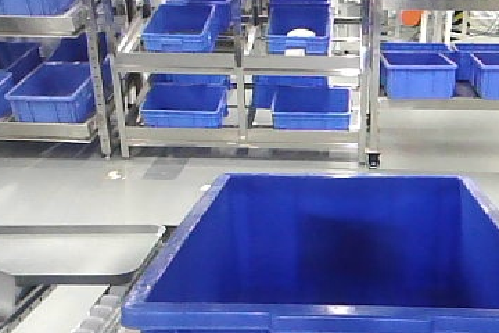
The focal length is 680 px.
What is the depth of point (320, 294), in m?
0.977
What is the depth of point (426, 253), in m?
0.977
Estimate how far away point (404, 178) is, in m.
0.950
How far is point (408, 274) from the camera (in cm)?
98.7
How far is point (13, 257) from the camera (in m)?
1.124
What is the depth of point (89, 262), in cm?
109.8
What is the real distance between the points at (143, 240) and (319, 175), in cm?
41.2
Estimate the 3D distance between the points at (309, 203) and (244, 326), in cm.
46.8
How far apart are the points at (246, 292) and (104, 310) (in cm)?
19.7
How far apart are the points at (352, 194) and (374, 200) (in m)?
0.032
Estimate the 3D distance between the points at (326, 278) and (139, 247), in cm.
37.2
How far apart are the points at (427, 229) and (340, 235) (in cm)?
12.4
